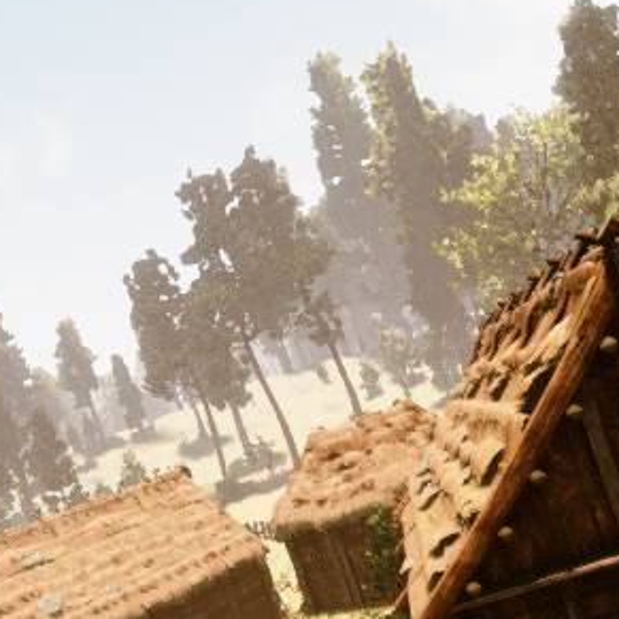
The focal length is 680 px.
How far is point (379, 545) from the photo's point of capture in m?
20.2

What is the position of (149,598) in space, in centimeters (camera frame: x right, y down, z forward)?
(-610, 1103, 2405)

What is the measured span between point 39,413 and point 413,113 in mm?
55633

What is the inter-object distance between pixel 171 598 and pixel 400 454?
10.6 m

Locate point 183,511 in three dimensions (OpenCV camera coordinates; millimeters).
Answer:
(-5605, 9038, 28886)

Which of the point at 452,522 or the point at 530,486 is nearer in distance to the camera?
the point at 530,486

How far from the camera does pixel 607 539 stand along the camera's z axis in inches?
378

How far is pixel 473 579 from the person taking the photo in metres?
9.28

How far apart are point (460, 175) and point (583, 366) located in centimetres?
7340

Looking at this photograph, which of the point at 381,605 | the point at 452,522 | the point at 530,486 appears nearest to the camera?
the point at 530,486

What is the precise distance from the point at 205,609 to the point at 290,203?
204 feet

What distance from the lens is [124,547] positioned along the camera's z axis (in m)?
26.1

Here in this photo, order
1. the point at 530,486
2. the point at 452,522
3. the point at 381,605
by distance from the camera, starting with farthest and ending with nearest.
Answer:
the point at 381,605
the point at 452,522
the point at 530,486

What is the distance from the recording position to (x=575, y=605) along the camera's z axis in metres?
9.12

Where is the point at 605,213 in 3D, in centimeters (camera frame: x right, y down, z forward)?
(2006, -592, 4990)

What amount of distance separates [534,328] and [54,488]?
72.8m

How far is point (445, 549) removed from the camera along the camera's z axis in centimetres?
1002

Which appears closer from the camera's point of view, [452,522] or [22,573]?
[452,522]

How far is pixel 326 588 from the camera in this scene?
24312 millimetres

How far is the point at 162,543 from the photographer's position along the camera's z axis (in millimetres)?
26958

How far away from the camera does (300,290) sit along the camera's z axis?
269 ft

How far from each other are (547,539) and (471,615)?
160 centimetres
